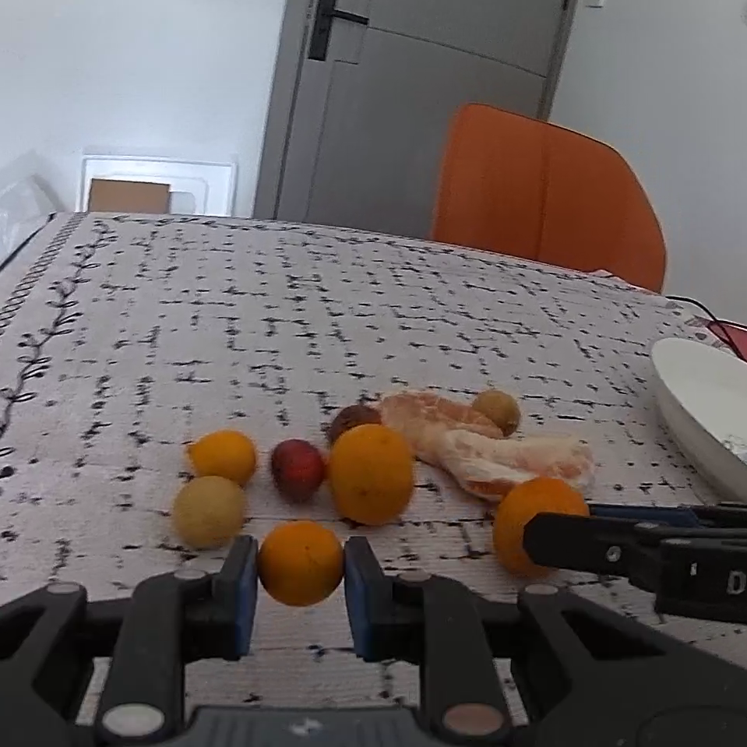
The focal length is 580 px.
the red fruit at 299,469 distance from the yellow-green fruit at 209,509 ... 42 mm.
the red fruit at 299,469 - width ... 22 mm.
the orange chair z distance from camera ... 834 mm.
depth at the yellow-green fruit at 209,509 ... 200 mm.
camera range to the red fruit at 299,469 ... 225 mm.
